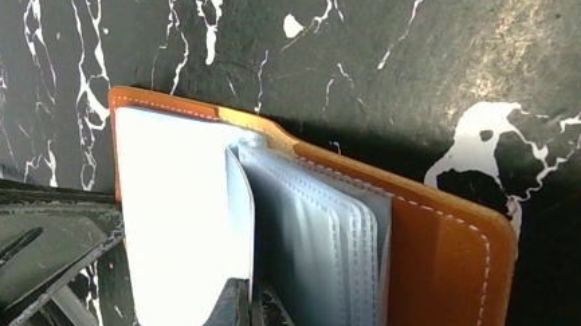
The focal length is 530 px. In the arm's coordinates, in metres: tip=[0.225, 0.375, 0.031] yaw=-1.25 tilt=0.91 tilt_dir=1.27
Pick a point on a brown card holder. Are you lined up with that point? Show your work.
Brown card holder: pixel (451, 243)
Where the gripper would land if it went straight down: (299, 271)
Error right in the picture ≈ 0.051 m
Error up in the picture ≈ 0.029 m
Picture right, in the arm's axes = (cos(yaw), sin(yaw)) = (cos(-1.25), sin(-1.25)) = (0.315, -0.949)
Picture up, in the arm's axes = (-sin(yaw), cos(yaw)) = (0.949, 0.315)
Move = error right × picture right + error up × picture up = 0.051 × (0.315, -0.949) + 0.029 × (0.949, 0.315) = (0.044, -0.039) m
Target = tip + move = (0.225, 0.375) + (0.044, -0.039) = (0.269, 0.336) m
Length of the move = √(0.044² + (-0.039)²) = 0.059 m
Lined up (within 0.02 m)? 0.059 ≥ 0.02, so no
